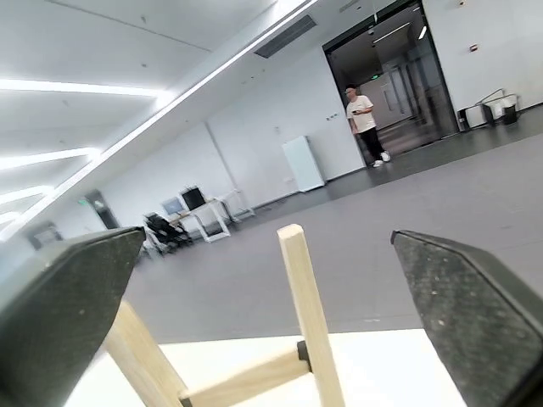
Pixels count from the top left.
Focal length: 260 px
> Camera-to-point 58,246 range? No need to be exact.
The camera is separated from point 58,246 by 6 centimetres.
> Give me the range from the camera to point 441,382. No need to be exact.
The distance from the camera to point 441,382 is 26 centimetres.
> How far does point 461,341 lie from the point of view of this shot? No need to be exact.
From where the picture was taken, point 461,341 is about 6 centimetres away.
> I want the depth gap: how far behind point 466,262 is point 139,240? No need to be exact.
Compared with point 466,262, point 139,240 is farther from the lens by 3 centimetres.
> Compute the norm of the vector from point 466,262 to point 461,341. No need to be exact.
The real-world distance between point 466,262 and point 461,341 is approximately 2 centimetres.
